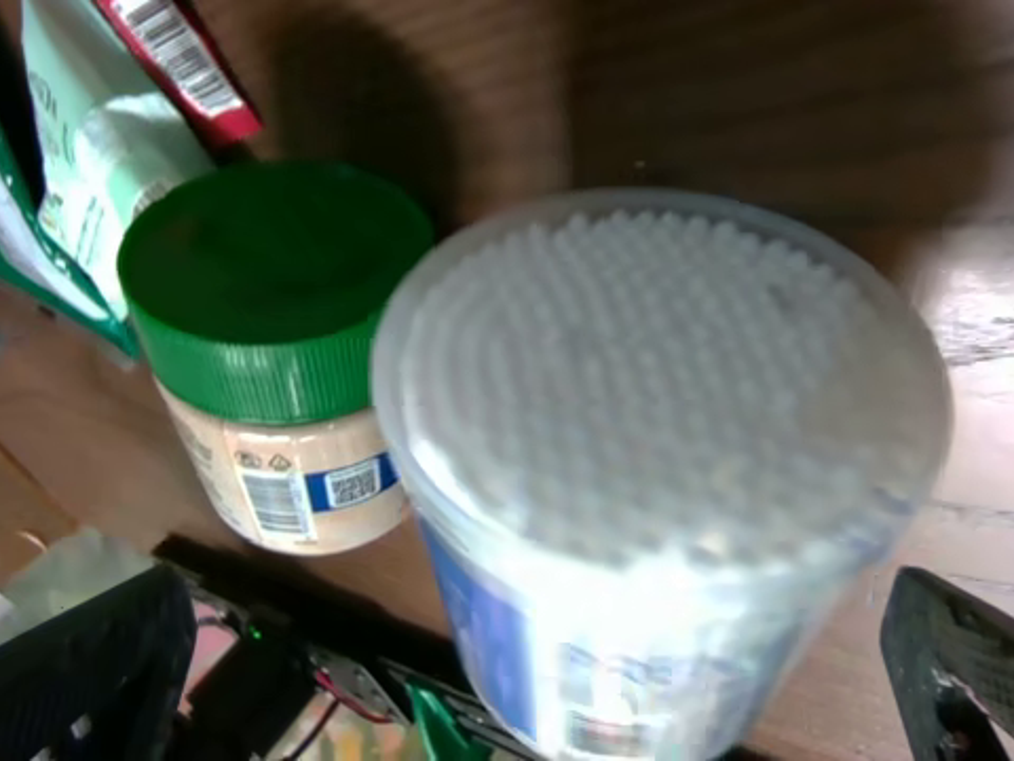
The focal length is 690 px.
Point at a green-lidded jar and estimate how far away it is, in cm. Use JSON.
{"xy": [271, 252], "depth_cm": 14.3}
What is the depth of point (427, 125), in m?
0.150
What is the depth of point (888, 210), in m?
0.110
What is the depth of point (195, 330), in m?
0.128
